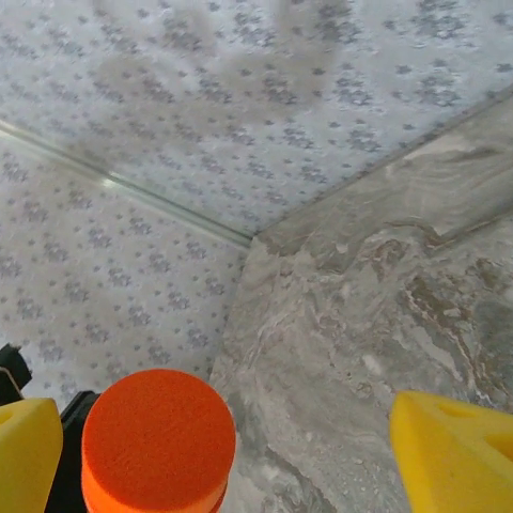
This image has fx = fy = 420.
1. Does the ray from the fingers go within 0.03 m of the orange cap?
Nope.
